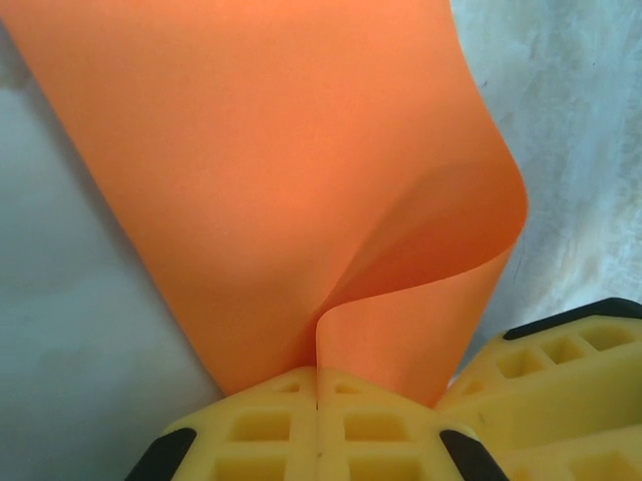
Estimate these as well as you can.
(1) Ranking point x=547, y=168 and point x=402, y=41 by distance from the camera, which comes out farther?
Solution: point x=547, y=168
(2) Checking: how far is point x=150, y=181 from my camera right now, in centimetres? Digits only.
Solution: 6.3
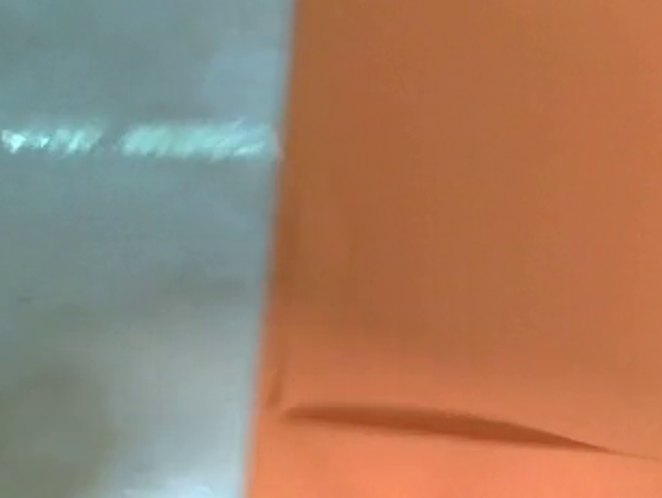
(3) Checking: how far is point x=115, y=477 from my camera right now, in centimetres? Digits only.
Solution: 10.7
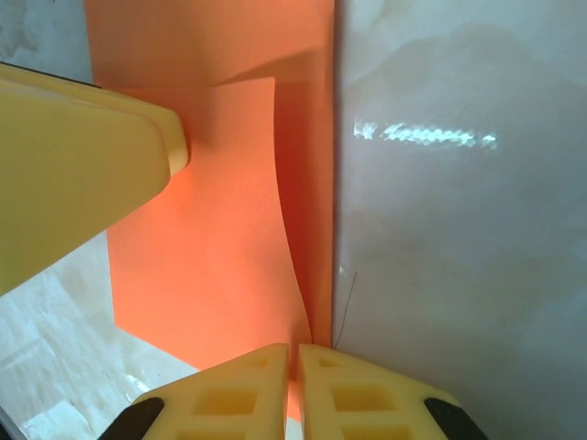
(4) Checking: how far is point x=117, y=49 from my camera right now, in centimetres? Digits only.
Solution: 11.1
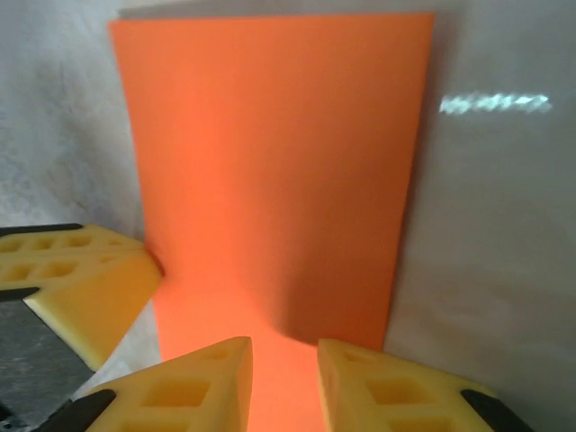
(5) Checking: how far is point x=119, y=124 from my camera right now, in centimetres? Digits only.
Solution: 12.3
